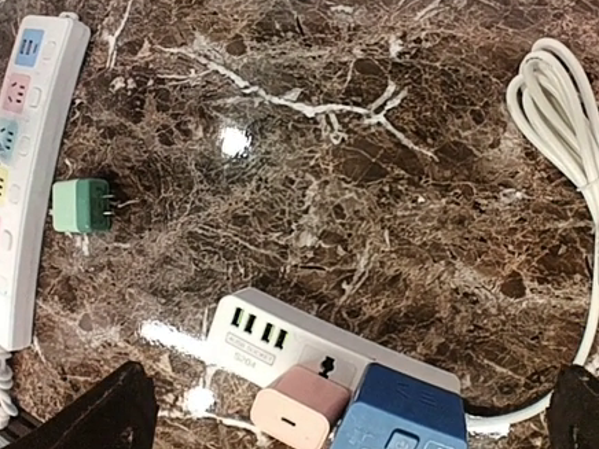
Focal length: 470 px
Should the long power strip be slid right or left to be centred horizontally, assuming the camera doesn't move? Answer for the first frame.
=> Right
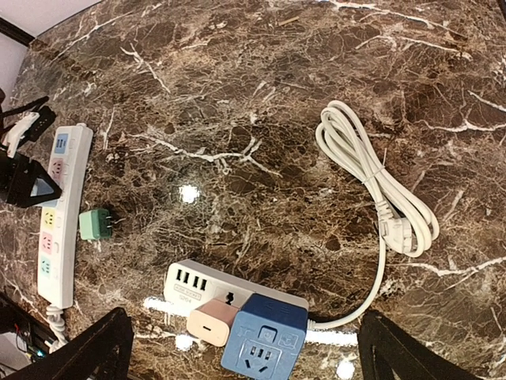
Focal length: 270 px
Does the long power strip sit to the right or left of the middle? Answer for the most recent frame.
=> Left
